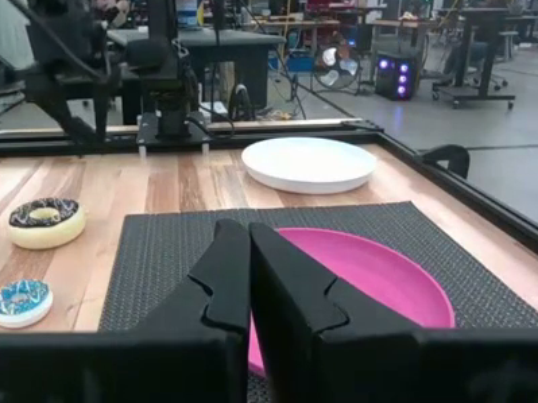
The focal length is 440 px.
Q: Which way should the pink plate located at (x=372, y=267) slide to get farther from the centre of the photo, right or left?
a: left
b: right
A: b
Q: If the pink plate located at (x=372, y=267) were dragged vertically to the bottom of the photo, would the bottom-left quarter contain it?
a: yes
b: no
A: b
